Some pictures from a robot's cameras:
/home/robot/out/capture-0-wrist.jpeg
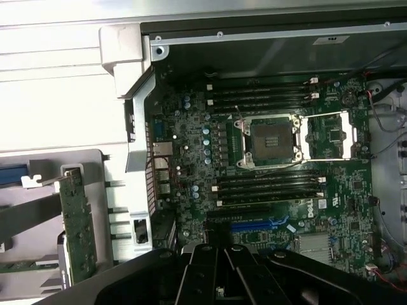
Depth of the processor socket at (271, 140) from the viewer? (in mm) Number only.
352
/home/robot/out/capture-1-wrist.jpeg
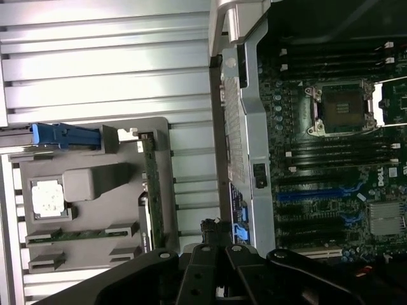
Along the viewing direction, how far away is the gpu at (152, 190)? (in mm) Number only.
299
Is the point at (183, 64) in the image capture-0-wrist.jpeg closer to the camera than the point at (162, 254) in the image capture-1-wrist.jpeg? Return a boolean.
False
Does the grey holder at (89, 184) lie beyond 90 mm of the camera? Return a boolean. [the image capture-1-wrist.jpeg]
True
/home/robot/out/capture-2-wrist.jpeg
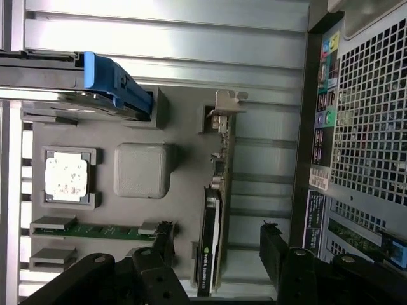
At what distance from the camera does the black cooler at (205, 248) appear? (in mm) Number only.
199
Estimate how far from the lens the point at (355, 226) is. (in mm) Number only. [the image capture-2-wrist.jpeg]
192
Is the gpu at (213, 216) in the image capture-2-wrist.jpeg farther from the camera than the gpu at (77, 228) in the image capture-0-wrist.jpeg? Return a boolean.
False
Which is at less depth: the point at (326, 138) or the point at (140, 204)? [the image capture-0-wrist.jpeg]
point at (140, 204)
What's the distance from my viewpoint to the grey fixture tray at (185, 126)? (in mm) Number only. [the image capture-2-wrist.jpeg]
272
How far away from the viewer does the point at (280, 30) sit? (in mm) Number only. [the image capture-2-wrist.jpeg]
268
